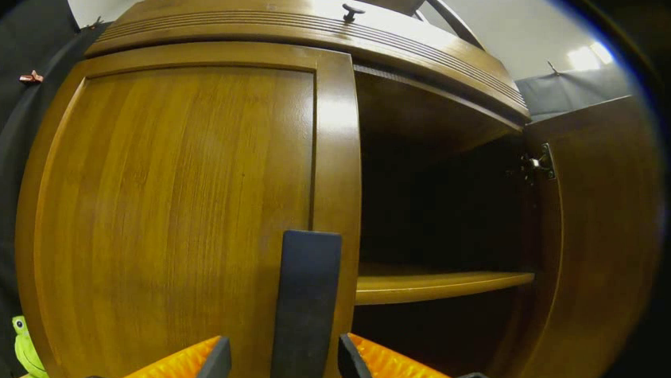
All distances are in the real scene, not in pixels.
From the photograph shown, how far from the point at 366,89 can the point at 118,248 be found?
0.271m

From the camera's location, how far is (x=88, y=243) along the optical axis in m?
0.104

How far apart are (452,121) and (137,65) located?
0.346 metres

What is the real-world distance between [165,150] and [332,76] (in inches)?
5.47

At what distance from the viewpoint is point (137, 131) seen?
0.133 metres

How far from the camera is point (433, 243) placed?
468 millimetres

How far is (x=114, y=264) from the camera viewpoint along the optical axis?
0.357ft

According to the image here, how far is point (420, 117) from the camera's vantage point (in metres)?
0.302

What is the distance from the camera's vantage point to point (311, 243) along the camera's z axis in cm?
13.1

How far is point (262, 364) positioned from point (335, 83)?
23.6cm

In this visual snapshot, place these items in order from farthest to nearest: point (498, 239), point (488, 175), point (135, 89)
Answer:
1. point (488, 175)
2. point (498, 239)
3. point (135, 89)

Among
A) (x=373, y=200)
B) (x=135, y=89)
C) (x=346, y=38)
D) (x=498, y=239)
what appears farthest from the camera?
(x=373, y=200)

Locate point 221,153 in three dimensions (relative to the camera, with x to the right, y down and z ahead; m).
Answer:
(-0.071, -0.027, 0.149)

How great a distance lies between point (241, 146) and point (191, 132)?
0.120ft

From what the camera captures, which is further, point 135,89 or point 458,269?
point 458,269

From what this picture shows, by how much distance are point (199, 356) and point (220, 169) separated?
124mm

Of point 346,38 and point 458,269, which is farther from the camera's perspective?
point 458,269

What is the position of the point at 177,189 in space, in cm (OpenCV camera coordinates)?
(-9.6, -0.2, 13.6)

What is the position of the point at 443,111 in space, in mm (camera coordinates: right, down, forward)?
(133, -107, 276)

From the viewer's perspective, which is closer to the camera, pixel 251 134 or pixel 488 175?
pixel 251 134

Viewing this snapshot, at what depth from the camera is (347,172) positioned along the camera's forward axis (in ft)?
0.560

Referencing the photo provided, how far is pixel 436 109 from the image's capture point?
0.276 metres

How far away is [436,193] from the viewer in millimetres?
482
